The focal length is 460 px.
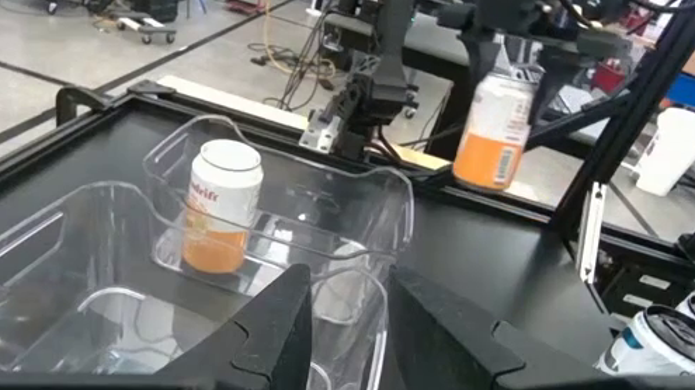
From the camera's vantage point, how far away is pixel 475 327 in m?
0.073

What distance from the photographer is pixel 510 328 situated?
0.074 metres

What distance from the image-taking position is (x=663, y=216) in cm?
337.7

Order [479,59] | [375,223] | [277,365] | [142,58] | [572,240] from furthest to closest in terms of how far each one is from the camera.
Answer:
1. [142,58]
2. [572,240]
3. [375,223]
4. [479,59]
5. [277,365]

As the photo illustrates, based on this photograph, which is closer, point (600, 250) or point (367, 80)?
point (367, 80)

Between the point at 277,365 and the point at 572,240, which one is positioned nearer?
the point at 277,365

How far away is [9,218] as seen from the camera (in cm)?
44.3

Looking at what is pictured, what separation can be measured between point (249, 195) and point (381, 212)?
28.0cm

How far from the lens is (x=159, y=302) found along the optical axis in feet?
1.324

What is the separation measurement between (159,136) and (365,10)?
2.269 ft

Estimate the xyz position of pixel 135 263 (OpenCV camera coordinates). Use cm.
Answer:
(-20.4, 6.5, 42.1)

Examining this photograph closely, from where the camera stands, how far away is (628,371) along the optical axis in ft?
1.070

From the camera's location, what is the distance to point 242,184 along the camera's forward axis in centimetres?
41.0

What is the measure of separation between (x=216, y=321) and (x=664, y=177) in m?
4.193

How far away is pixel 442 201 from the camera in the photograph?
75.2 cm

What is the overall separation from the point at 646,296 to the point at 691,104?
152.43 inches

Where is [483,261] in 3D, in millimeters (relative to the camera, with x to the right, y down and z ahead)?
(182, 91, 626)

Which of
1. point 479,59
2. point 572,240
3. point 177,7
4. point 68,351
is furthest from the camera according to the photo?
point 177,7

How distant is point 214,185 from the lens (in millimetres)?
392

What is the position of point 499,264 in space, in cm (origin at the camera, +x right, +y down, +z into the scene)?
(20.4, 9.5, 62.9)

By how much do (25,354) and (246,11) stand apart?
18.055 feet

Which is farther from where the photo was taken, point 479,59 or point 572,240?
point 572,240

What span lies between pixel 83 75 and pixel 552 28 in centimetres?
332.0
